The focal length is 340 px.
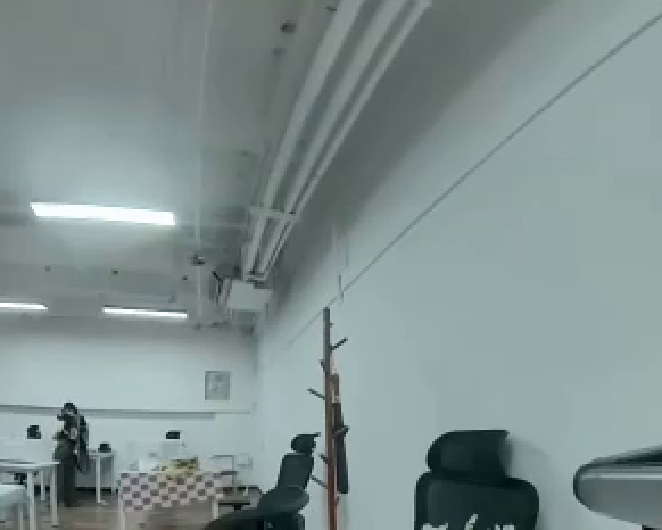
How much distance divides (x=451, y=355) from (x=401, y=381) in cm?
39.3

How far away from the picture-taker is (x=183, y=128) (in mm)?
2759

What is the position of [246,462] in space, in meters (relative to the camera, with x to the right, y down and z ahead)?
(-1.475, 3.223, 4.965)

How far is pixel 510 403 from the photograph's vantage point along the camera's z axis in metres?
0.93

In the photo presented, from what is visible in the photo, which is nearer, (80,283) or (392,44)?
(392,44)

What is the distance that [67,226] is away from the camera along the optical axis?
3.48 meters

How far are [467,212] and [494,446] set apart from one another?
90.9 cm

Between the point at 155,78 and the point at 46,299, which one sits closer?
the point at 155,78

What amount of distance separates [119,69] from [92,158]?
37.58 inches

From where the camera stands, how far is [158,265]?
4.46 meters

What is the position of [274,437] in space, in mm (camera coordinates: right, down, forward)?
(-772, 2190, 3976)

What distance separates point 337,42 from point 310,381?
8.178 feet

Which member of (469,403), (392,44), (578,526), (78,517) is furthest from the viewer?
(78,517)

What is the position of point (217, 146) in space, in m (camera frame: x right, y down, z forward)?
(-0.982, -1.051, 2.978)

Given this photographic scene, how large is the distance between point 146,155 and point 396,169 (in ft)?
7.35

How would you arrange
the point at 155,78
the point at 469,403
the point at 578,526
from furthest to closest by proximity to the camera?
the point at 155,78, the point at 469,403, the point at 578,526

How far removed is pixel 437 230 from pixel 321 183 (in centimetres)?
204.8

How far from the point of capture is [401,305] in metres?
1.70

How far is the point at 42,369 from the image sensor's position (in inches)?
168.47

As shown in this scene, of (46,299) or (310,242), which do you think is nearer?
(310,242)

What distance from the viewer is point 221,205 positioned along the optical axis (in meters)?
3.61

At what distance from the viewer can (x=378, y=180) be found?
218.6cm

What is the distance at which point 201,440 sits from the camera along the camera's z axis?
483.5 centimetres
